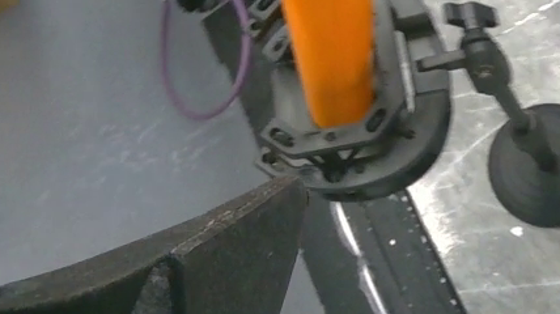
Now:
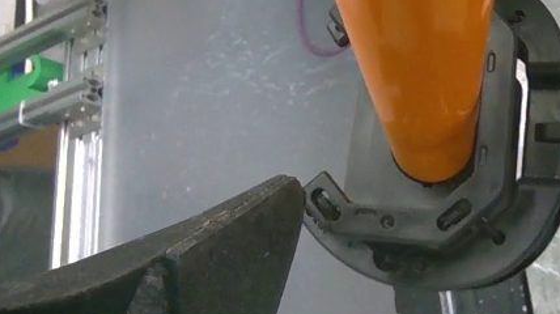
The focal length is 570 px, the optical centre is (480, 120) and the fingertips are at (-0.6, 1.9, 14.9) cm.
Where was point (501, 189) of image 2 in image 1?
[405, 98]
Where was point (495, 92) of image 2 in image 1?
[382, 38]
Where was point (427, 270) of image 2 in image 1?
[365, 170]
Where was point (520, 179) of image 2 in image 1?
[415, 95]
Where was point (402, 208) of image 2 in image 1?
[338, 128]
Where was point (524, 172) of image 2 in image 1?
[416, 91]
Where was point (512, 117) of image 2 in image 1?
[402, 51]
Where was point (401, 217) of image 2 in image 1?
[339, 131]
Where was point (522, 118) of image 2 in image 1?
[405, 58]
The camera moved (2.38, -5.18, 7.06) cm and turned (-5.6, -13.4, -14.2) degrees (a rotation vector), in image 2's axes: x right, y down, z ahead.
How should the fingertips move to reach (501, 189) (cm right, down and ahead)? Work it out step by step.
In image 1: (405, 98)
Lens distortion: small
Corrected for the turn = (405, 98) rotated by (5.6, 13.4, 14.2) degrees = (552, 41)
Shift in y = 41 - 189 = -148 px
Pixels from centre = 41 - 120 = -79 px
Depth = (focal length · move down - pixels from centre · move ahead) / shift = (570 · (-5.18) - (-79) · 7.06) / (-148) = (-2952.6 - (-557.74)) / (-148) = -2394.86 / (-148) = 16.2 cm
Right of the camera = (x - centre x) · depth / focal length = (501 - 480) · 16.2 / 570 = 0.6 cm
Down from the camera = (y - centre y) · depth / focal length = (189 - 120) · 16.2 / 570 = 2.0 cm
Offset = (right, down, depth) - fingertips = (0.6, 2.0, 16.2) - (-0.6, 1.9, 14.9) = (1.2, 0.1, 1.3) cm
Is that point where the fingertips would close? maybe
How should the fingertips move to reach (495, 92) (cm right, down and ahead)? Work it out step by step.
In image 1: (382, 38)
Lens distortion: small
Corrected for the turn = (382, 38) rotated by (5.6, 13.4, 14.2) degrees = (545, -24)
Shift in y = -24 - 92 = -116 px
Pixels from centre = -24 - 120 = -144 px
Depth = (focal length · move down - pixels from centre · move ahead) / shift = (570 · (-5.18) - (-144) · 7.06) / (-116) = (-2952.6 - (-1016.64)) / (-116) = -1935.96 / (-116) = 16.7 cm
Right of the camera = (x - centre x) · depth / focal length = (495 - 480) · 16.7 / 570 = 0.4 cm
Down from the camera = (y - centre y) · depth / focal length = (92 - 120) · 16.7 / 570 = -0.8 cm
Offset = (right, down, depth) - fingertips = (0.4, -0.8, 16.7) - (-0.6, 1.9, 14.9) = (1.0, -2.7, 1.8) cm
Is that point where the fingertips would close? no
